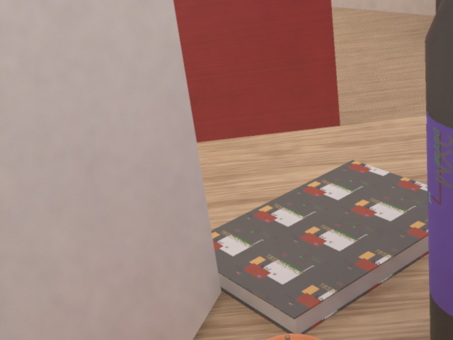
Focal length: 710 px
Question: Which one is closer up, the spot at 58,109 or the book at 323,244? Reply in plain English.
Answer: Comparing the spot at 58,109 and the book at 323,244, the smaller distance from the camera belongs to the spot at 58,109.

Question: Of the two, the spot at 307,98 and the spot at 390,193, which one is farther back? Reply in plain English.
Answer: Of the pair the spot at 307,98 and the spot at 390,193, the one farther out is the spot at 307,98.

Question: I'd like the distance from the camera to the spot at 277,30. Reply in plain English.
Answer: The camera sees the spot at 277,30 at a depth of 1.854 m.

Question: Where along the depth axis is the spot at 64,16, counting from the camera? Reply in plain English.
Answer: The spot at 64,16 sits 0.316 m from the camera.

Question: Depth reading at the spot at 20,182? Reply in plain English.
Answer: Seen from the camera, the spot at 20,182 lies at a depth of 0.291 m.

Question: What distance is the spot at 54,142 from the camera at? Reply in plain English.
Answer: Seen from the camera, the spot at 54,142 lies at a depth of 0.311 m.

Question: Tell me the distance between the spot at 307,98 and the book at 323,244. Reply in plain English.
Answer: The distance separating the spot at 307,98 and the book at 323,244 is roughly 1.446 m.

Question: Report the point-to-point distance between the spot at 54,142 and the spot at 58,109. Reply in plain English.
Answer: A straight line from the spot at 54,142 to the spot at 58,109 would be 0.015 m long.

